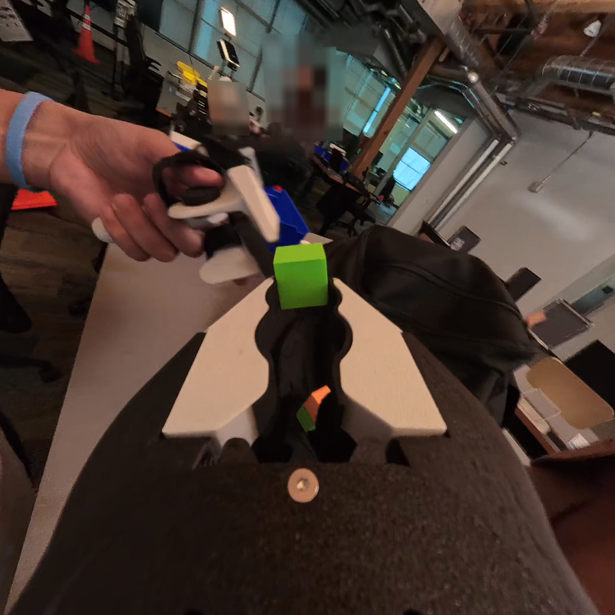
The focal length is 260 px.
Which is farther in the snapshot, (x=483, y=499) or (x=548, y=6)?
(x=548, y=6)

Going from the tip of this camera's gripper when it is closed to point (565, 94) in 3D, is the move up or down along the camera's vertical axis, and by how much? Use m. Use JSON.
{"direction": "up", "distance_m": 2.621}

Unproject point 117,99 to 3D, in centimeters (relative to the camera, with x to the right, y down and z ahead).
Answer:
(-272.7, -298.9, 370.7)

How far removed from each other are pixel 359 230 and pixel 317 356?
4573 millimetres

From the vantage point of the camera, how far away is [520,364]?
27.8cm

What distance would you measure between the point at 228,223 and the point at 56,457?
0.23 meters

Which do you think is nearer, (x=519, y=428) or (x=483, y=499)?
(x=483, y=499)

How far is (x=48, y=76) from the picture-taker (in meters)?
3.15

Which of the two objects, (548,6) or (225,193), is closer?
(225,193)

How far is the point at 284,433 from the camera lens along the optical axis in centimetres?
28.7

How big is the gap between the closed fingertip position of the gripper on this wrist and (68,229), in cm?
224.8

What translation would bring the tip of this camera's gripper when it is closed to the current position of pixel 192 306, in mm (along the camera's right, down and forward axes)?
(-170, 13, 233)

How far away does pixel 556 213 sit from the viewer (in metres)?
3.70

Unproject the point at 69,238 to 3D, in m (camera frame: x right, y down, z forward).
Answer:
(-1.524, -0.443, 1.649)

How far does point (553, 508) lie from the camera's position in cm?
28.6

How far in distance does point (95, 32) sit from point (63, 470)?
6.79 metres

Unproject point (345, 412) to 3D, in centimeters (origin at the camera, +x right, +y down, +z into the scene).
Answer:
(1.0, 2.9, 7.1)

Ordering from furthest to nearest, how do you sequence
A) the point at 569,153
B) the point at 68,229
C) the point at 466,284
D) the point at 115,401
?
the point at 569,153 > the point at 68,229 > the point at 466,284 > the point at 115,401

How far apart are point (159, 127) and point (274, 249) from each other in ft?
13.19

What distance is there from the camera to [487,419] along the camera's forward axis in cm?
6.5

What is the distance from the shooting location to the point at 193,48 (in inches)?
194.46

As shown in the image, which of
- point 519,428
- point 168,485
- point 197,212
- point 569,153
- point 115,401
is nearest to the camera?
point 168,485

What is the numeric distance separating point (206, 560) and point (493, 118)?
18.000 feet

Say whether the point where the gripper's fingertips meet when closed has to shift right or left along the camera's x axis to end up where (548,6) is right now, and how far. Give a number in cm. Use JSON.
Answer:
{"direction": "right", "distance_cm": 235.3}

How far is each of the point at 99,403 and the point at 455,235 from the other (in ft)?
10.63

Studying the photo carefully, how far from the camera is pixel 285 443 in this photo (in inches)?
11.03

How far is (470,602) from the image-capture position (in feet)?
0.12
